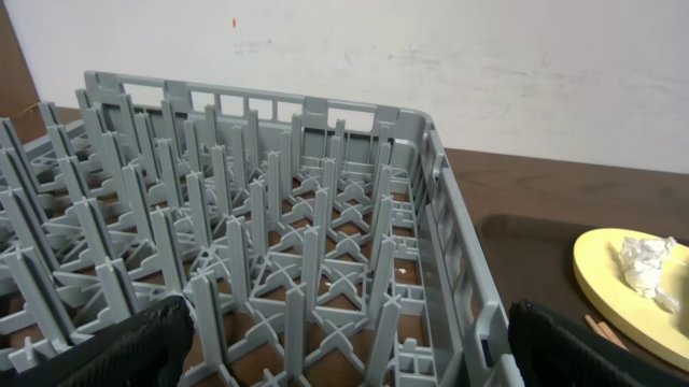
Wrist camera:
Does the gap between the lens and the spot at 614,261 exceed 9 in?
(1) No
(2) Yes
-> 2
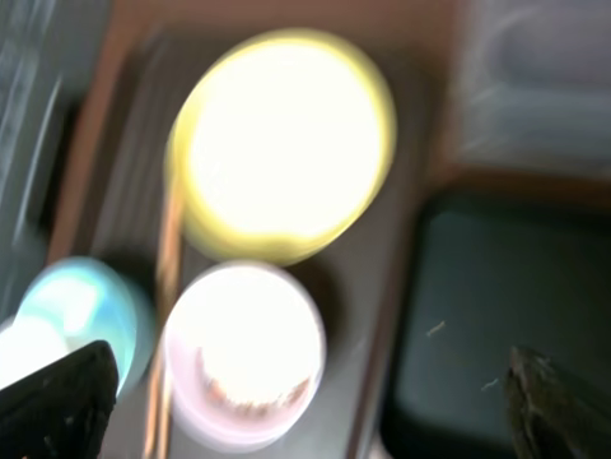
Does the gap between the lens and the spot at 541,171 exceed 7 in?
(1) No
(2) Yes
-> 2
